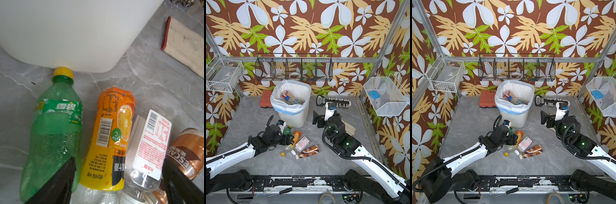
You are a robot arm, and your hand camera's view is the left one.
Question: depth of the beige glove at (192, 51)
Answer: 31.3 cm.

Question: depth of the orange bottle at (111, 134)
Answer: 15.1 cm.

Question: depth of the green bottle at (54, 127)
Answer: 14.1 cm.

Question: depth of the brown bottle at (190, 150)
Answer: 17.4 cm.

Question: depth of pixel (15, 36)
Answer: 14.1 cm.

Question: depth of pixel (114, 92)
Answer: 16.6 cm.

